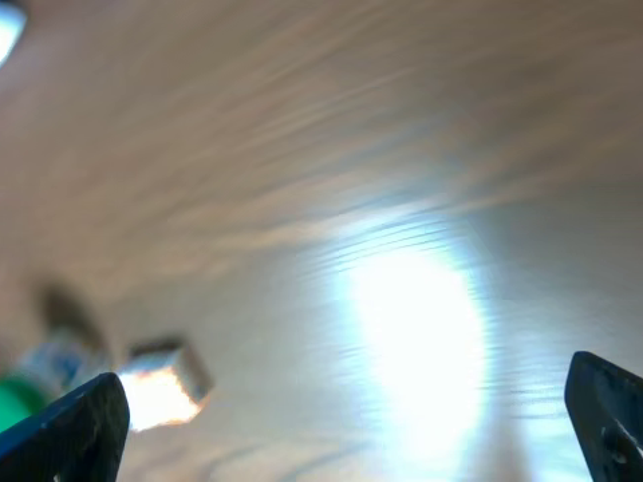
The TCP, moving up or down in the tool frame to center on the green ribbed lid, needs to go 184 mm down.
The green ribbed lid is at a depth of 339 mm.
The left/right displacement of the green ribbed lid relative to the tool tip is 259 mm to the left.
